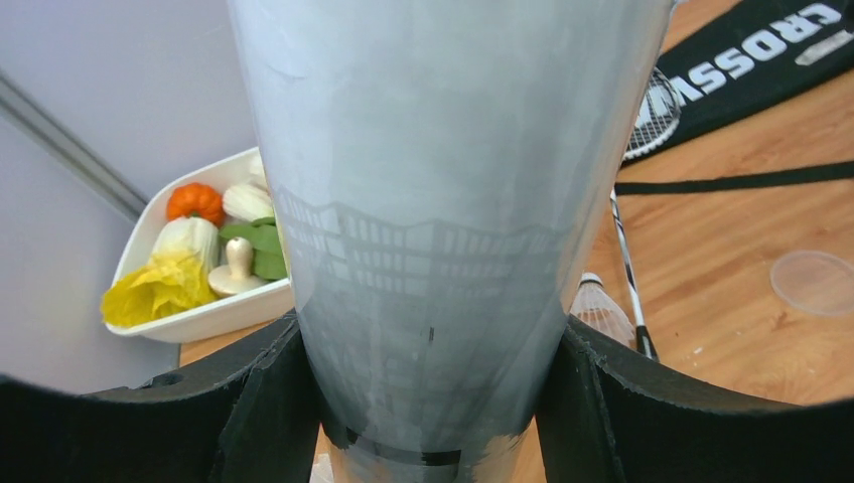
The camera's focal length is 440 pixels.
1. If a plan requires the feathery white shuttlecock seen at column 594, row 307 to be left of the gripper in the camera view, is that requirement met?
no
2. After a top-bottom mirror of this image, would the racket handle seen at column 642, row 334 sit in the left or right half?
right
3. Going by the picture, should the racket handle seen at column 642, row 334 be shifted right or left to make it more off-centre?
right
